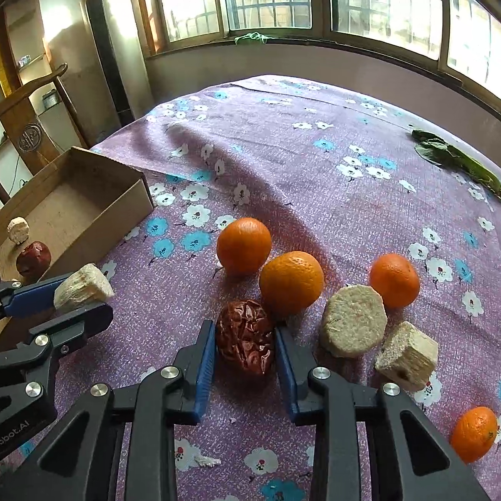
If motion from the wrinkled red date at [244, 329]'s position to the pale beige chunk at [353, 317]'s position continued one more equal step, would it end up to the left or right of the pale beige chunk?
right

Would the wrinkled red date have to shift left in the image to move horizontally toward the pale beige chunk?
no

